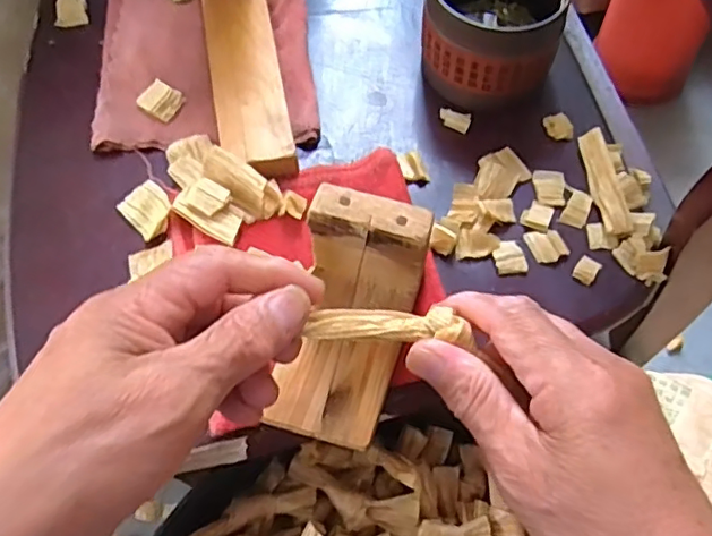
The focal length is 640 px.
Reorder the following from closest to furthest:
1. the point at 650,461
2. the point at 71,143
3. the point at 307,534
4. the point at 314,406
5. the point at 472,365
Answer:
the point at 650,461 → the point at 472,365 → the point at 314,406 → the point at 307,534 → the point at 71,143

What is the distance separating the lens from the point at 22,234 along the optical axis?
407 mm

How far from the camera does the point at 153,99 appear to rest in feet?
1.451

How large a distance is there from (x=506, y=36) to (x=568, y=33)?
0.142m

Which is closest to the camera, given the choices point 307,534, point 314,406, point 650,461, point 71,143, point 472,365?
point 650,461

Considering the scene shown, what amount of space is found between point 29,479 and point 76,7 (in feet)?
1.327

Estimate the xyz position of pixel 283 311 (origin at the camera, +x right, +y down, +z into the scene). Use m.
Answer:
(-0.028, 0.016, 0.255)

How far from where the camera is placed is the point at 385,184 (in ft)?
1.322

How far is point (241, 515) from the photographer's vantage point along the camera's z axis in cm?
40.0

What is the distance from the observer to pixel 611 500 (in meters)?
0.210

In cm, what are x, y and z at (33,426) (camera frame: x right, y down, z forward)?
(-9.5, 4.6, 20.3)

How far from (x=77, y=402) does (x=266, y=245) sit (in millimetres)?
198

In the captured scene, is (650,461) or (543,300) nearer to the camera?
(650,461)

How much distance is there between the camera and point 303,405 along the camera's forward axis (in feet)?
1.107

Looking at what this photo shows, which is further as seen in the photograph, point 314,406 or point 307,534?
point 307,534

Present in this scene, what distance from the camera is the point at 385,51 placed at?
0.476m

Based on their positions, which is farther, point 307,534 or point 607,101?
point 607,101

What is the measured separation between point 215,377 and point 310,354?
123mm

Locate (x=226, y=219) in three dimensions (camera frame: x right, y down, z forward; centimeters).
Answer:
(-7.7, -3.0, 39.5)

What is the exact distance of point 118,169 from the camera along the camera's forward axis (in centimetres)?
42.4

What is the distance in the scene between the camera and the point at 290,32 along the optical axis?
47.3cm

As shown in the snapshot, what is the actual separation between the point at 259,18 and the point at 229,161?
13.1cm

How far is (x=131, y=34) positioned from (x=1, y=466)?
1.200 ft
